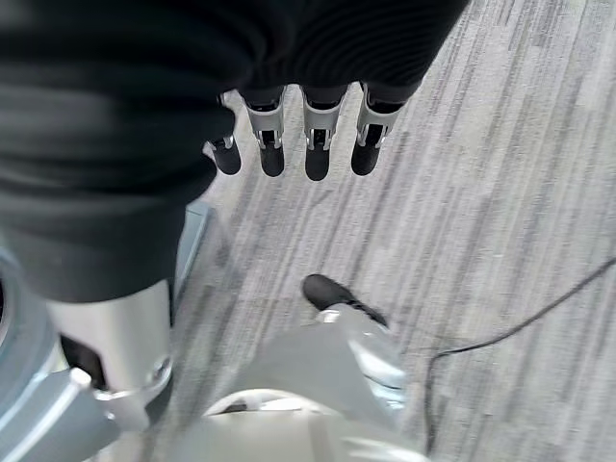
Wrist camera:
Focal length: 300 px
1. How far off is the spot at (x=565, y=204) from whoever took this picture? Answer in cm. Just the number.
56.6
2. How far off is the spot at (x=202, y=260) from whoever took this picture? Answer in cm. Just the number.
57.8
3. How far off is the spot at (x=388, y=119) from whoever took this picture? Answer in cm. Just the number.
13.0
